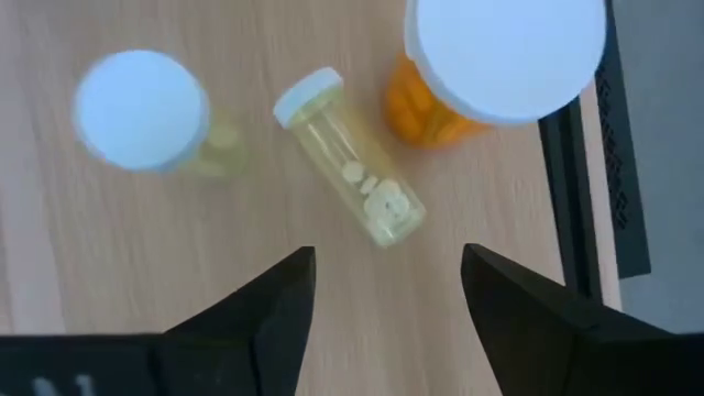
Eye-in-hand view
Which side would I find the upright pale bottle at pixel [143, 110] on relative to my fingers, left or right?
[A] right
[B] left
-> [B] left
